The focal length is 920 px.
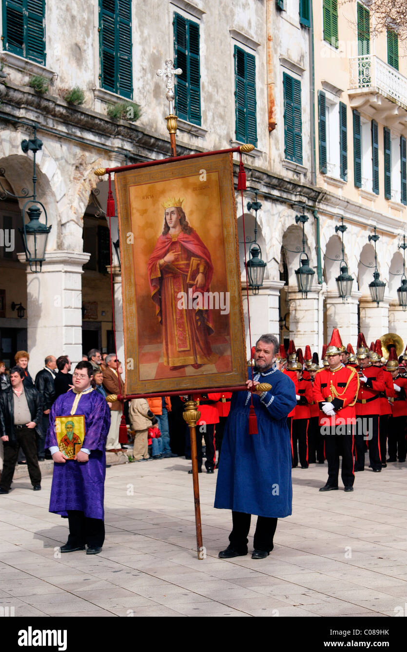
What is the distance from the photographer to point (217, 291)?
8023 mm

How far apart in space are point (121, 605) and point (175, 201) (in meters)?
3.52

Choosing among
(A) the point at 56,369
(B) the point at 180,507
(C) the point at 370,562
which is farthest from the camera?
(A) the point at 56,369

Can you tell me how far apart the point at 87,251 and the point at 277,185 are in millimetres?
4742

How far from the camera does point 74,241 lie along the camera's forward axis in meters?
15.4

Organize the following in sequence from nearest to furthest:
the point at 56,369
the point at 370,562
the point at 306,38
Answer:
the point at 370,562
the point at 56,369
the point at 306,38

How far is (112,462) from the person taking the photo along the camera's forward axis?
1515cm

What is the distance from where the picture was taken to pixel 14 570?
24.5ft

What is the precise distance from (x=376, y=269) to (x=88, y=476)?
66.6 feet

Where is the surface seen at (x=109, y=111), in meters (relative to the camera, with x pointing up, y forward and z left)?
(3.77, 16.20, 1.64)

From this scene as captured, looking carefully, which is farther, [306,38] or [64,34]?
[306,38]

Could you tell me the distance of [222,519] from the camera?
988 centimetres

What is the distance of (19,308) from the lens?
65.5ft

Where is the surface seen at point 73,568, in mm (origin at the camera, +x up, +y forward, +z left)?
(-1990, 7594, 1068)

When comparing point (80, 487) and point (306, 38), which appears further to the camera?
point (306, 38)

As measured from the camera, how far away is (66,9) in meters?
15.4

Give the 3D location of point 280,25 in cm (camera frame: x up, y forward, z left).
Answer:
(734, 2252, -187)

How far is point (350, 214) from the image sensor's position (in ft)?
85.2

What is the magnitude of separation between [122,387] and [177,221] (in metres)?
2.84

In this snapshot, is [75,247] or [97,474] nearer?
[97,474]

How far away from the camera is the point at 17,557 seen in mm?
8004

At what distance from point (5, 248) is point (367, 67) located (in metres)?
12.3

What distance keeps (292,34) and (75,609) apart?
64.1 feet
